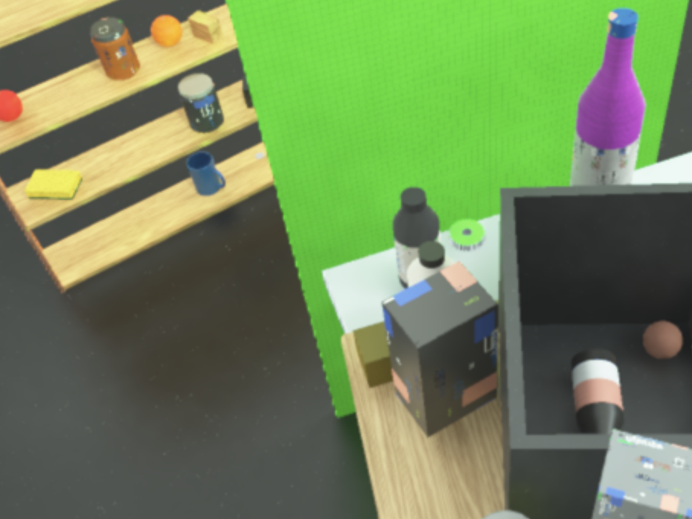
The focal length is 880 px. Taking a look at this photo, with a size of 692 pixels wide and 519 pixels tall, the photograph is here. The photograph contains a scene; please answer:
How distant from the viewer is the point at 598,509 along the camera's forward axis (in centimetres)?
59.8

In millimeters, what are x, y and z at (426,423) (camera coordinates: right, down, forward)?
(87, 177, 937)

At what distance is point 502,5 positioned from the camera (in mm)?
1249

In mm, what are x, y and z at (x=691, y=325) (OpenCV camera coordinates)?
(391, 75, 968)

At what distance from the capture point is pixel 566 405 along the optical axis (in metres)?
0.961

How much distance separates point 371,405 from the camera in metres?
0.999

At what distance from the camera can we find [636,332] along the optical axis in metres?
1.013

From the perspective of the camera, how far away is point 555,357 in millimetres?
1004

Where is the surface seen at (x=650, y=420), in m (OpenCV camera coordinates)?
(0.333, 0.176, 0.935)

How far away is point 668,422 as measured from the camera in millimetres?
931

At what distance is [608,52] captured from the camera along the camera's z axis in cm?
94.6

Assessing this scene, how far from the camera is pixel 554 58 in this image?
1.346m
